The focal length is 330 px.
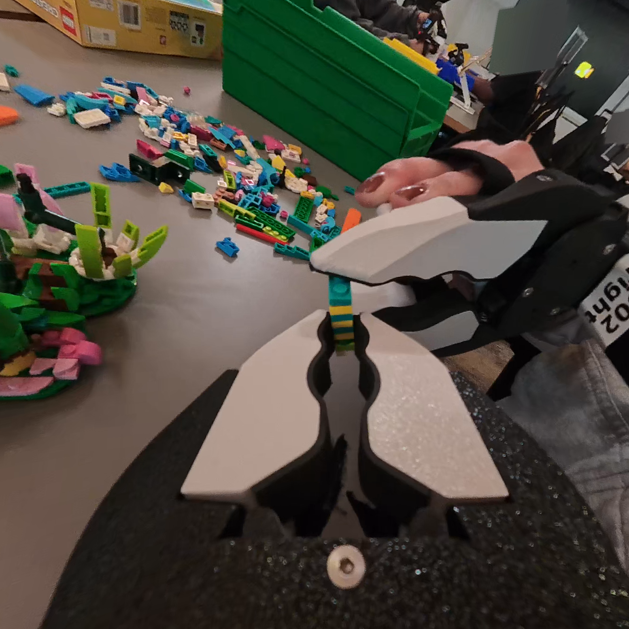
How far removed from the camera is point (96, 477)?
0.477 feet

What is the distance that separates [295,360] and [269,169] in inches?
12.89

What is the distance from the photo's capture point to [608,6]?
3.765 m

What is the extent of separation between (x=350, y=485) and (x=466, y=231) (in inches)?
5.67

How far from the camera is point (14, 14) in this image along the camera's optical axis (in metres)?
0.437

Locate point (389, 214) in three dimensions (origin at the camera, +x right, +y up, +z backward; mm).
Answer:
(28, 35, -118)

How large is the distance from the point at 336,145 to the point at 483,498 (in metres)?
0.488

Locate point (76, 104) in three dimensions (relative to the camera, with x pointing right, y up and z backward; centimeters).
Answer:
(-21.4, 19.0, -33.5)

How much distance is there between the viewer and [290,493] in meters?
0.066

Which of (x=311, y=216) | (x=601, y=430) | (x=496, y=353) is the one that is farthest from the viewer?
(x=496, y=353)

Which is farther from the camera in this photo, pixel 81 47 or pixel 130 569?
pixel 81 47

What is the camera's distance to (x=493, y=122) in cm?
228.3

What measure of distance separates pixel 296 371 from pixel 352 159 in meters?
0.440

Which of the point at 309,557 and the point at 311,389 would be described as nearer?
the point at 309,557

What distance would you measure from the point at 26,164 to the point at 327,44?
0.338 m

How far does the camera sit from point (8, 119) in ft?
0.956

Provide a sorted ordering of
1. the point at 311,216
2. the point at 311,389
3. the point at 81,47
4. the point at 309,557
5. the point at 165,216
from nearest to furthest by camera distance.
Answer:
the point at 309,557
the point at 311,389
the point at 165,216
the point at 311,216
the point at 81,47

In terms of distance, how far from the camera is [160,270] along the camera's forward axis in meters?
0.240

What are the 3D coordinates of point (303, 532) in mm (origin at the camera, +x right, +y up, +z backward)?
(-5, -107, -153)

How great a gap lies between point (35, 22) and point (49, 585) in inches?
22.95

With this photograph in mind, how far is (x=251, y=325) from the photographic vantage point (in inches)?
9.13

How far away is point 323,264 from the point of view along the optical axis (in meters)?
0.116
